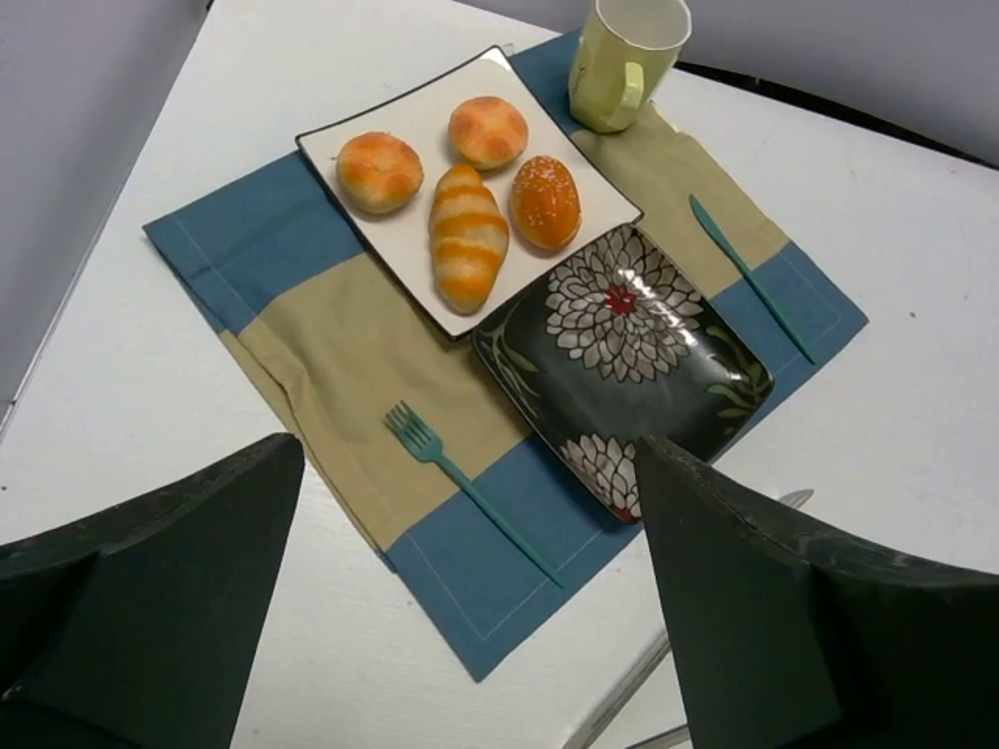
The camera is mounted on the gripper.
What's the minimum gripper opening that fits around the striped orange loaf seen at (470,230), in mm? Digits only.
60
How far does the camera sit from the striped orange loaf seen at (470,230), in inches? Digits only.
18.5
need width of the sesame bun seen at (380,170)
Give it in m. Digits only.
0.064
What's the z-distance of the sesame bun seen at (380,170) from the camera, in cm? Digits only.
47.0
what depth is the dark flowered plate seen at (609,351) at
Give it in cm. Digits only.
49.9
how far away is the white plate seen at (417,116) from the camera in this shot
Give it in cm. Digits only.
53.4
